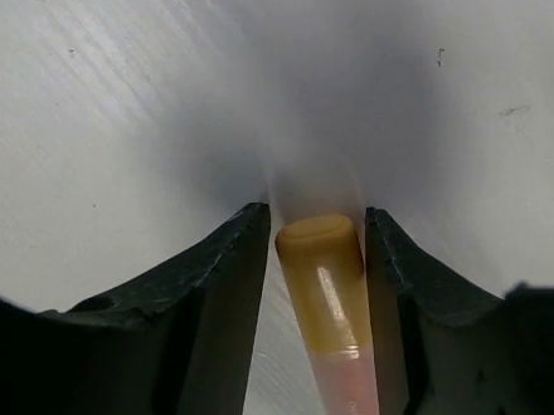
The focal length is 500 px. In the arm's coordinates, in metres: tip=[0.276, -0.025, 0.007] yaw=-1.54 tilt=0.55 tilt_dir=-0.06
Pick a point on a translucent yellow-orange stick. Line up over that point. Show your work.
Translucent yellow-orange stick: at (317, 248)
Spot straight below the gripper: (313, 217)
Gap right in the image ≈ 0.001 m
Gap up in the image ≈ 0.001 m
Image right, in the arm's axes = (cos(yaw), sin(yaw)) = (cos(-1.54), sin(-1.54)) = (0.031, -1.000)
Image up, in the arm's axes = (-sin(yaw), cos(yaw)) = (1.000, 0.031)
Move = gap right · image right + gap up · image up = 0.001 · (0.031, -1.000) + 0.001 · (1.000, 0.031) = (0.001, -0.001) m
New position = tip + move = (0.276, -0.025) + (0.001, -0.001) = (0.277, -0.026) m
Distance to move = √(0.001² + (-0.001)²) = 0.001 m
Lined up before the move (within 0.02 m)? 0.001 < 0.02, so yes
